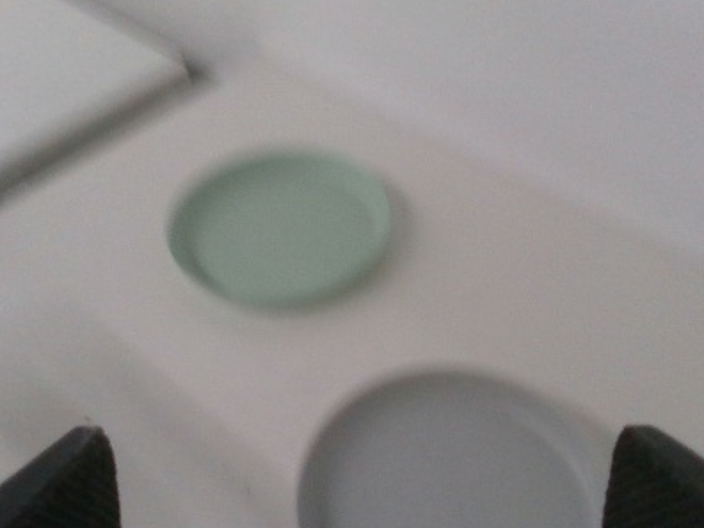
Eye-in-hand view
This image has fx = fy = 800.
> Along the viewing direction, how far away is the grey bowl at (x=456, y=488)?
49.0 centimetres
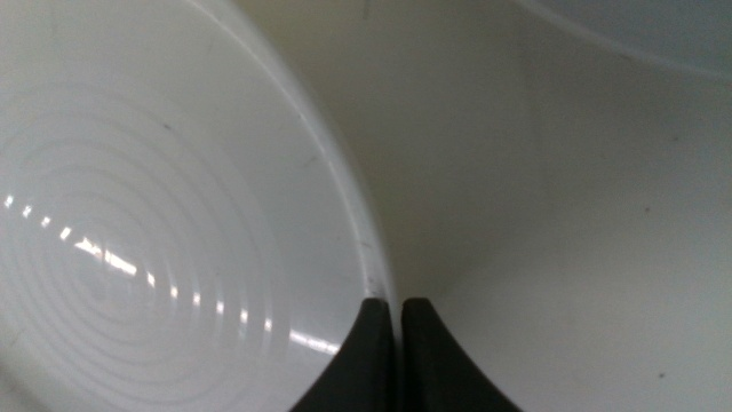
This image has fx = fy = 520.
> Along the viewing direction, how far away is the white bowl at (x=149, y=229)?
13.7 centimetres
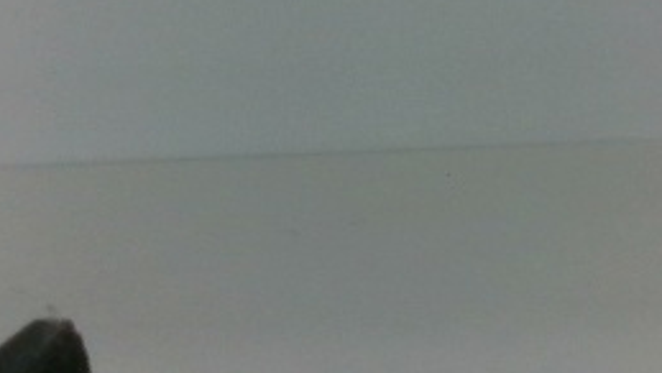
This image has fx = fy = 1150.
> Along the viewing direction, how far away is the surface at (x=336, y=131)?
67.6 centimetres
